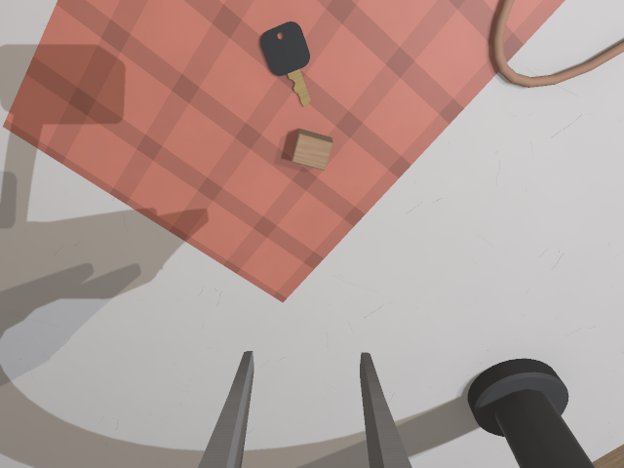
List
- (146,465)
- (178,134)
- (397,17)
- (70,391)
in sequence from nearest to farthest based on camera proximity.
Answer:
(397,17) → (178,134) → (70,391) → (146,465)

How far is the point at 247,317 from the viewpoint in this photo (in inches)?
13.76

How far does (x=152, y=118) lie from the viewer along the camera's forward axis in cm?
27.1

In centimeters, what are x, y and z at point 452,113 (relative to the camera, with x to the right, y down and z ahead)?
(9.8, -8.4, 27.1)

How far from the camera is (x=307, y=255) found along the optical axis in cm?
32.1

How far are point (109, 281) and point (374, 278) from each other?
226mm

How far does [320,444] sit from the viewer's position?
1.405ft

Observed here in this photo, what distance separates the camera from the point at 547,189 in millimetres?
297

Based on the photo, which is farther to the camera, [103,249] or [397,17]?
[103,249]

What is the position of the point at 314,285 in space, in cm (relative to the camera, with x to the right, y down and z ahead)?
(0.2, 4.4, 33.5)

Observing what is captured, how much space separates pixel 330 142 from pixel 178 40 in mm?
117

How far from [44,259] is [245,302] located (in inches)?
6.63

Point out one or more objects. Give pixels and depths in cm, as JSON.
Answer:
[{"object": "block", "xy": [312, 149], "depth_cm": 26.3}, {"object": "key", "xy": [288, 55], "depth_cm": 25.1}]

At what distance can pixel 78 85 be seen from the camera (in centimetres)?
26.1

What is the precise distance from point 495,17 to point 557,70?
0.057 m

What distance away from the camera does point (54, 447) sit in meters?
0.428

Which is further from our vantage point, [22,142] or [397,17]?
[22,142]

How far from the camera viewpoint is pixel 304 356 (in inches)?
14.60
